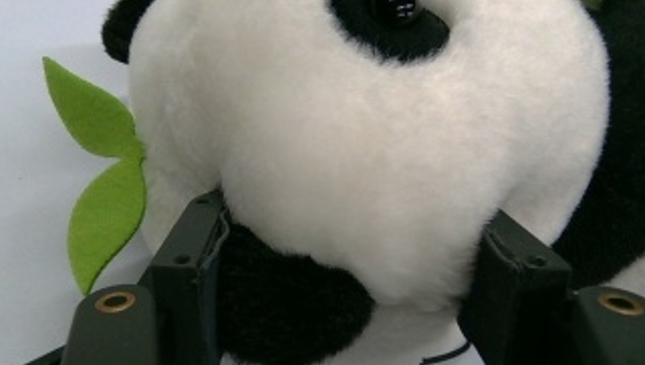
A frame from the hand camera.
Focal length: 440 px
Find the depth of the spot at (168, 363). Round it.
Roughly 7 cm.
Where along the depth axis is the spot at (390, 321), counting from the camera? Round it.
9 cm or so.
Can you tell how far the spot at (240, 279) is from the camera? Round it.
Roughly 8 cm.
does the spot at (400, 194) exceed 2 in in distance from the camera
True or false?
true
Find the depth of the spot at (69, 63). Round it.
Somewhere near 17 cm.
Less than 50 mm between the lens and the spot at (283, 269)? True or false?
false
